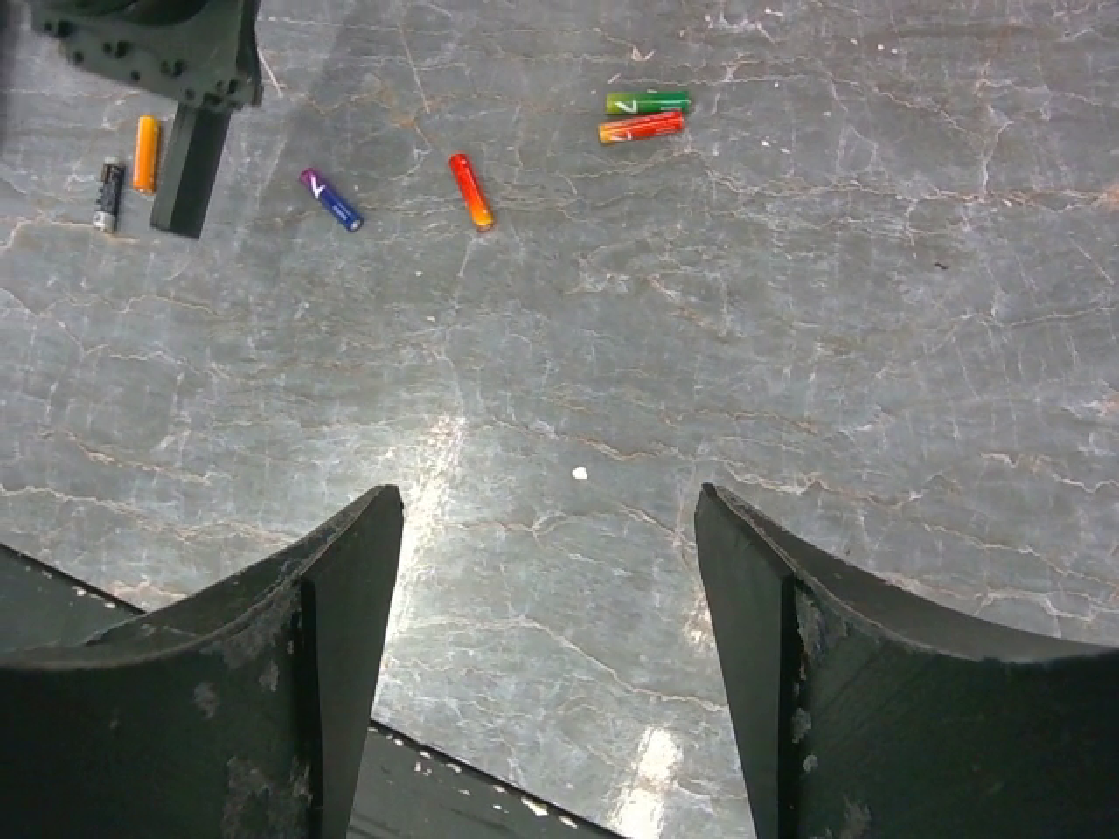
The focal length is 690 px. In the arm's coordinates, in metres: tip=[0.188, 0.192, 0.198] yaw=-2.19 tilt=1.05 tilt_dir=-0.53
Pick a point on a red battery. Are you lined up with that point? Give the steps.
Red battery: at (471, 191)
Spot straight below the gripper: (604, 519)
Gap right in the image ≈ -0.066 m
Gap up in the image ≈ 0.169 m
Image right, in the arm's axes = (cos(yaw), sin(yaw)) = (cos(-2.19), sin(-2.19)) = (-0.580, -0.814)
Image up, in the arm's axes = (-sin(yaw), cos(yaw)) = (0.814, -0.580)
Move = gap right × image right + gap up × image up = -0.066 × (-0.580, -0.814) + 0.169 × (0.814, -0.580) = (0.176, -0.044) m
Target = tip + move = (0.188, 0.192) + (0.176, -0.044) = (0.364, 0.148) m
Distance to move = √(0.176² + (-0.044)²) = 0.181 m
Lined up (within 0.02 m)? 0.181 ≥ 0.02, so no
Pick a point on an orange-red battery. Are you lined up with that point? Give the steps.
Orange-red battery: at (642, 126)
Spot straight below the gripper: (604, 519)
Gap right in the image ≈ 0.023 m
Gap up in the image ≈ 0.198 m
Image right, in the arm's axes = (cos(yaw), sin(yaw)) = (cos(-2.19), sin(-2.19)) = (-0.580, -0.814)
Image up, in the arm's axes = (-sin(yaw), cos(yaw)) = (0.814, -0.580)
Move = gap right × image right + gap up × image up = 0.023 × (-0.580, -0.814) + 0.198 × (0.814, -0.580) = (0.148, -0.134) m
Target = tip + move = (0.188, 0.192) + (0.148, -0.134) = (0.336, 0.058) m
Distance to move = √(0.148² + (-0.134)²) = 0.200 m
Lined up (within 0.02 m)? 0.200 ≥ 0.02, so no
